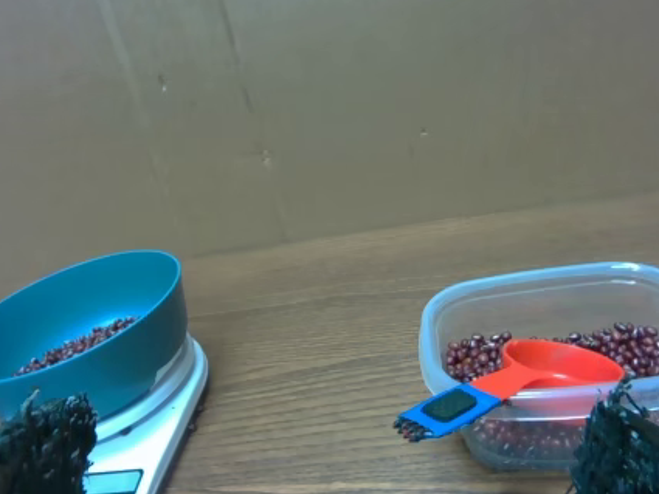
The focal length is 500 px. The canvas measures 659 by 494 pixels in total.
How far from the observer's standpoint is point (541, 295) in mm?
335

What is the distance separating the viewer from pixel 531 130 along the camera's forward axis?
55.9cm

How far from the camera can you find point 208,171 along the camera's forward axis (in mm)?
636

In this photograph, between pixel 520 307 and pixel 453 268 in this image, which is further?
pixel 453 268

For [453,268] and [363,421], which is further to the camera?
[453,268]

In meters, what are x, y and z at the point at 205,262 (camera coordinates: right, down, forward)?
(-0.162, 0.020, 0.665)

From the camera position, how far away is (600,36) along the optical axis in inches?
19.94

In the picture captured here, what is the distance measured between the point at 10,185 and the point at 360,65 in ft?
1.64

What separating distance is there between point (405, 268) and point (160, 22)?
0.39 meters

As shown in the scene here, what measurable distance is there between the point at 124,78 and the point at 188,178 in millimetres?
138

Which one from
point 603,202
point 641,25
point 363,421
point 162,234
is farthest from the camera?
point 162,234

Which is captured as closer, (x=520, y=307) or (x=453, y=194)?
(x=520, y=307)

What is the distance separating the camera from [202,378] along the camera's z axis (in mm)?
405

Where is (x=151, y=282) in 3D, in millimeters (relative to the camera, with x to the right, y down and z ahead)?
(-155, 31, 441)

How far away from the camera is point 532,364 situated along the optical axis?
0.917ft

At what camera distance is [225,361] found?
1.479 ft

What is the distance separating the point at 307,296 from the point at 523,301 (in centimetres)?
24.3

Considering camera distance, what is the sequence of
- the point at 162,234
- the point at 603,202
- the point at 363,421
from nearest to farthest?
the point at 363,421, the point at 603,202, the point at 162,234

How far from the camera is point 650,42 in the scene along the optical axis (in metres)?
0.50

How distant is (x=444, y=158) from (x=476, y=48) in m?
0.12

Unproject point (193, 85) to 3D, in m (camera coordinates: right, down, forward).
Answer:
(-0.160, -0.189, 0.591)

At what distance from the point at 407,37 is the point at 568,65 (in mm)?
174

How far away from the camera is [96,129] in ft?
2.08
